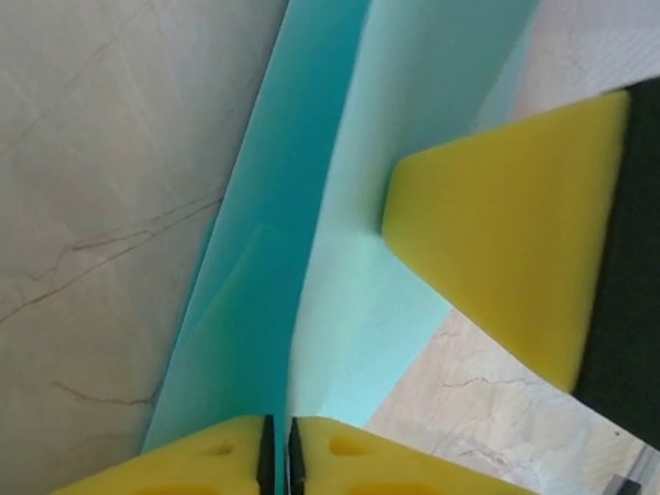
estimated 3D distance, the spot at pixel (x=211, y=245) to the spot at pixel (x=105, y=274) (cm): 1.8
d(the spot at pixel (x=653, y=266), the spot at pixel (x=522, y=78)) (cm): 11.3
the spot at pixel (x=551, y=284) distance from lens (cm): 7.5
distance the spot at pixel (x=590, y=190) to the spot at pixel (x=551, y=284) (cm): 1.2
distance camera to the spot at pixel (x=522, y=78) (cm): 16.9
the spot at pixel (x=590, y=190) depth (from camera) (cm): 7.1
